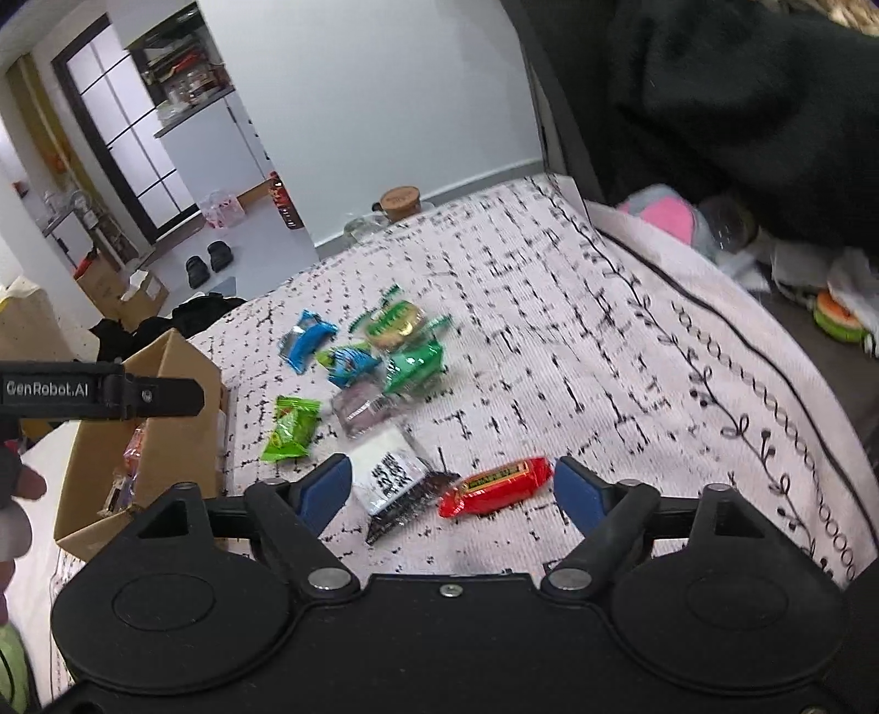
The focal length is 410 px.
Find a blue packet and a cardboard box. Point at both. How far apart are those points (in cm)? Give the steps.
Blue packet: pixel (300, 343), depth ≈ 37.3 cm
Cardboard box: pixel (144, 296), depth ≈ 156.5 cm
Offset across the image ≈ 139.2 cm
Depth offset = 156.5 - 37.3 = 119.2 cm
Straight-line distance = sqrt(offset across the image^2 + depth offset^2) = sqrt(139.2^2 + 119.2^2) = 183.3 cm
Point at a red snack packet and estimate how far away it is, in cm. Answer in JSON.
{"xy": [487, 492], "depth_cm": 22.9}
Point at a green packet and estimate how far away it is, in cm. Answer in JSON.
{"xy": [297, 415], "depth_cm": 30.7}
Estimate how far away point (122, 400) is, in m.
0.119
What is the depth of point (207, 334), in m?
0.475
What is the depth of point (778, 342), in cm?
22.0
